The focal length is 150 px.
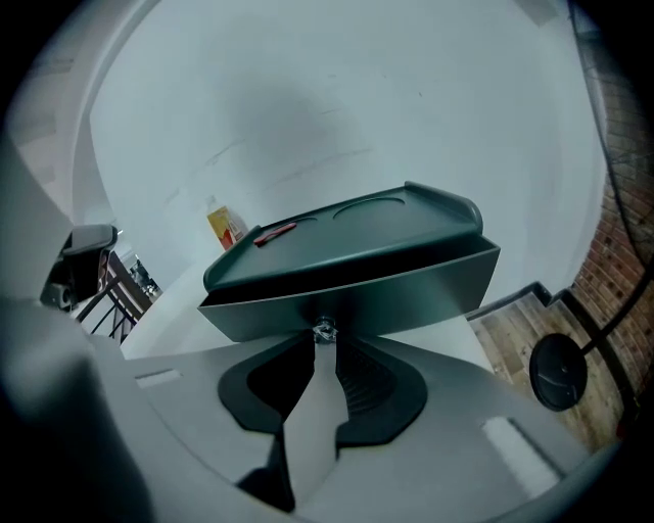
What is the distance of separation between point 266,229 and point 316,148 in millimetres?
260

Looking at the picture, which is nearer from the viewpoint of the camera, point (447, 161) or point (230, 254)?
point (230, 254)

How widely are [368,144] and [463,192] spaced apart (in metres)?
0.319

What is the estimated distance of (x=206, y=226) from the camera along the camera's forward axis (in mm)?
465

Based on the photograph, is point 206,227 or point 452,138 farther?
point 206,227

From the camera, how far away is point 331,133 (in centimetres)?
31.5

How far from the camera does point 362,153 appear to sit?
33.7 centimetres

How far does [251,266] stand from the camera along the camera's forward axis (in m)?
0.138

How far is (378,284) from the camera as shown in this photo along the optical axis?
0.095 meters

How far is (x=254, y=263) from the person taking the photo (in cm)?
14.0

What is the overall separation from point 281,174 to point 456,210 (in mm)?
399

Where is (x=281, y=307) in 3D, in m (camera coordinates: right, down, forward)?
(-0.034, 0.037, 0.109)

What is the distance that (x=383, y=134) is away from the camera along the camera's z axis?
1.003ft

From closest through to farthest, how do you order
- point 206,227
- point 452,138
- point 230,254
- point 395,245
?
1. point 395,245
2. point 230,254
3. point 452,138
4. point 206,227

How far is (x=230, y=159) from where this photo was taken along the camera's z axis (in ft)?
1.150

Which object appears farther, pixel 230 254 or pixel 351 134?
pixel 351 134

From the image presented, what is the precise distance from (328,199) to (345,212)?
0.256 meters

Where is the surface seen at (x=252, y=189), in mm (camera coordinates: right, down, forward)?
(-216, -197, 398)

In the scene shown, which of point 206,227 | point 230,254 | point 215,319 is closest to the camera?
point 215,319

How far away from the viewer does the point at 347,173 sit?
0.367m

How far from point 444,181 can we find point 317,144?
359 millimetres

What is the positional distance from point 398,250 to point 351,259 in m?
0.033

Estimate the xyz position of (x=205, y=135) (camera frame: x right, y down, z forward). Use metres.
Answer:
(-0.354, -0.356, 0.305)
